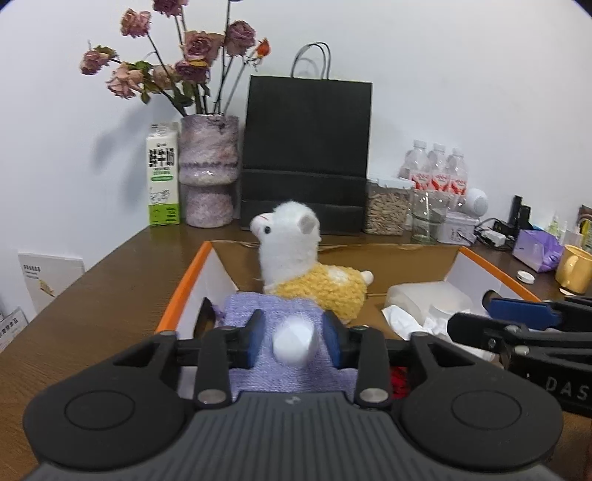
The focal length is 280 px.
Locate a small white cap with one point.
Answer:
(293, 342)

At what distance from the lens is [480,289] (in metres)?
0.282

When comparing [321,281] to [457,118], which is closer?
[321,281]

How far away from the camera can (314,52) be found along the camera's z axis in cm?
54.3

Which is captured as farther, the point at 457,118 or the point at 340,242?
the point at 457,118

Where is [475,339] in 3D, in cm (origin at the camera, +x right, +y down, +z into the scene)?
(11.1, 5.6, 13.6)

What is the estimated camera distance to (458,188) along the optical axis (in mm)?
615

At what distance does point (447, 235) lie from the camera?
57.1 centimetres

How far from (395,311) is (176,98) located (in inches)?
21.35

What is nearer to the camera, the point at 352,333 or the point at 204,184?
the point at 352,333

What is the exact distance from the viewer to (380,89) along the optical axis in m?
0.577

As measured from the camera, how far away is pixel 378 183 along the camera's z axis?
54.7 centimetres

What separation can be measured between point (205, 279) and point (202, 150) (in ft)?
1.176

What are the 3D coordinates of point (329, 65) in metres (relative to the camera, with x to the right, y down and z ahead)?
(0.084, -0.435, 0.555)

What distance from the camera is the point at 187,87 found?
480 mm

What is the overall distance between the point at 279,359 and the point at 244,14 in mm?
738

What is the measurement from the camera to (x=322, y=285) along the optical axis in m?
0.264

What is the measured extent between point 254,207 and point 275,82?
0.872 feet
